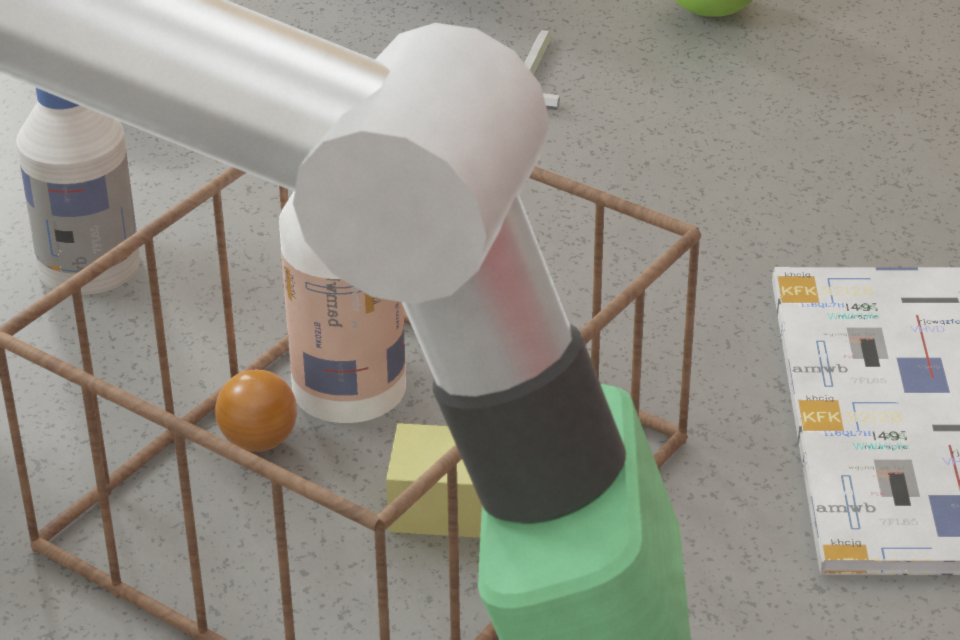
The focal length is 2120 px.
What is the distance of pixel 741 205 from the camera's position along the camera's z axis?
129.8cm

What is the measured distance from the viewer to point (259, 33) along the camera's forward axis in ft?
2.04

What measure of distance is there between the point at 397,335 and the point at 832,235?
30.1 centimetres

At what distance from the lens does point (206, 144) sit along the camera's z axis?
0.63m

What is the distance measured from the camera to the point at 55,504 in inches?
42.79

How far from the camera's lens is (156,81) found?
24.37 inches

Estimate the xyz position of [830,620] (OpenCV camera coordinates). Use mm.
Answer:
(168, 144, 1017)

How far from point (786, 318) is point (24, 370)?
1.394ft

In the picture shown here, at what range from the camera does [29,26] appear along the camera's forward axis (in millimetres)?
620

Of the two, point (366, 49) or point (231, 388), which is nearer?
point (231, 388)

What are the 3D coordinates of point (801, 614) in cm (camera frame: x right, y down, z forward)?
(15.4, 14.1, 102.0)

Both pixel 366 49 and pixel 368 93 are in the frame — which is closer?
pixel 368 93

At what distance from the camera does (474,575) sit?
1.04m

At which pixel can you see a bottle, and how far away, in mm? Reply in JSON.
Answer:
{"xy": [76, 191], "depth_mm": 1187}

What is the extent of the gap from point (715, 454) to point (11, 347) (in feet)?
1.22

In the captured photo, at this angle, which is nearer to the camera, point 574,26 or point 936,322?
point 936,322

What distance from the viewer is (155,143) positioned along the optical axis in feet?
4.46

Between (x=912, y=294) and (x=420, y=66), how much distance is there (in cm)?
64.2
